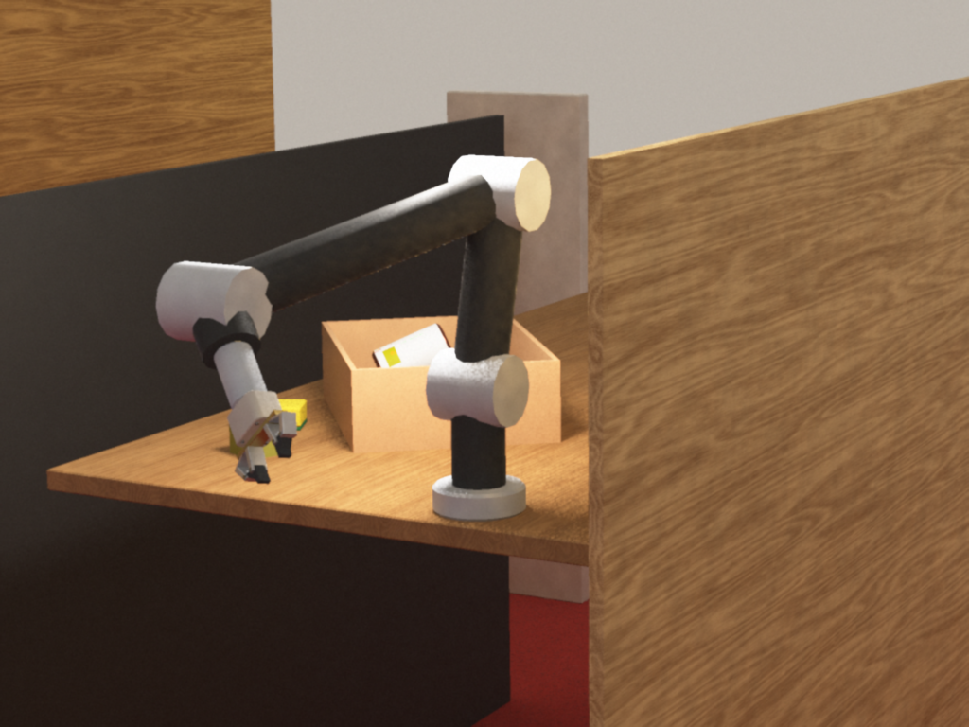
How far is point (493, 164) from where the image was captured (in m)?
2.78

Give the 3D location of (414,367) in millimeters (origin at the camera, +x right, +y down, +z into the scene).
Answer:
(-98, 6, 3146)

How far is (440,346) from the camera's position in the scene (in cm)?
325.3

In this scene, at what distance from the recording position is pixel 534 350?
332.7cm

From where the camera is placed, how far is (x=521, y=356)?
3426 millimetres

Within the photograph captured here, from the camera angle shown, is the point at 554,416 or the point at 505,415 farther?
the point at 554,416

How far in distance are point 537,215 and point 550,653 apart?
2.52m

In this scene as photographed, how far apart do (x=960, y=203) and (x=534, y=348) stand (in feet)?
2.97

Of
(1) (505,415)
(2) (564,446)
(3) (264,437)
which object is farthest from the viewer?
(2) (564,446)

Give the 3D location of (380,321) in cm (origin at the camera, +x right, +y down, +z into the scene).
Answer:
(-16.4, -6.7, 352.5)

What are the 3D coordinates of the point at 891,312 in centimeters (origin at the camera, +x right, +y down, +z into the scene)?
(64.4, -8.0, 351.9)

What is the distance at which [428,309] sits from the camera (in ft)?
14.43

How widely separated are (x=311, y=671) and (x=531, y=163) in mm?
1634

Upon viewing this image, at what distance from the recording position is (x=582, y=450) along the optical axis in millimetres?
3156

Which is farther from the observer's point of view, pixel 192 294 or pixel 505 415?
pixel 505 415

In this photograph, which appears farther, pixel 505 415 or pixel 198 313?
pixel 505 415

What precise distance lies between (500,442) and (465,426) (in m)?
0.05

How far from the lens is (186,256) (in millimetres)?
3692

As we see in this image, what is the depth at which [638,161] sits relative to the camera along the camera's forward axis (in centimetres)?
265.5

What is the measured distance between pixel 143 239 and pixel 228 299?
1113 millimetres

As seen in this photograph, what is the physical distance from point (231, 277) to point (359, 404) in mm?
651

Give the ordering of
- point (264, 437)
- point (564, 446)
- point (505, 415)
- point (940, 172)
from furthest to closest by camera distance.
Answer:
point (940, 172) → point (564, 446) → point (505, 415) → point (264, 437)

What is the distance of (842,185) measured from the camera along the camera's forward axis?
327.5 cm
